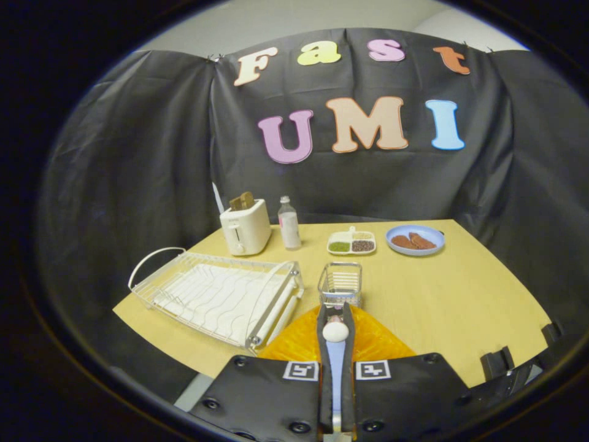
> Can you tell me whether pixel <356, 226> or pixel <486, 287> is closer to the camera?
pixel <486, 287>
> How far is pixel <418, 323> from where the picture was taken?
around 0.286m
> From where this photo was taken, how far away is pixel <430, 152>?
around 0.681m
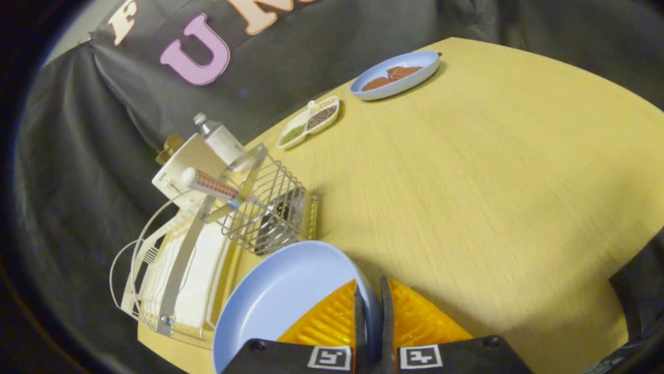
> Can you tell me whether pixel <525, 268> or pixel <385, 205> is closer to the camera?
pixel <525, 268>
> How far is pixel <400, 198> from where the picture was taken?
around 0.252m
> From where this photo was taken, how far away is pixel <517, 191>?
around 0.169m
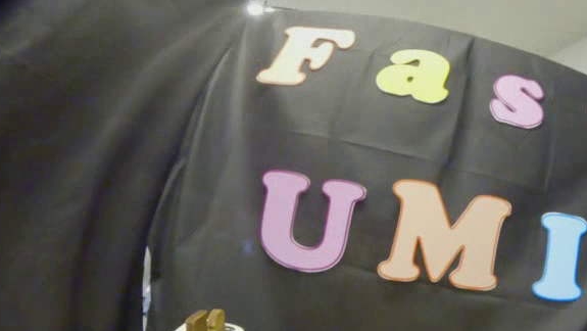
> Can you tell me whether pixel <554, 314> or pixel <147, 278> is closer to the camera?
pixel <554, 314>
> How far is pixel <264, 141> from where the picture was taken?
around 1.045m
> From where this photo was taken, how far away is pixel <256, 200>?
around 0.971m
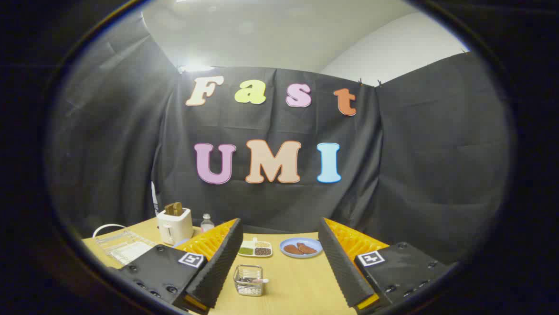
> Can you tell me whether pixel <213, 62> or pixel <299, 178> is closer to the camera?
pixel <299, 178>
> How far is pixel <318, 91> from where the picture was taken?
around 1.110m
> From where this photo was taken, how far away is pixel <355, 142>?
around 1.020m
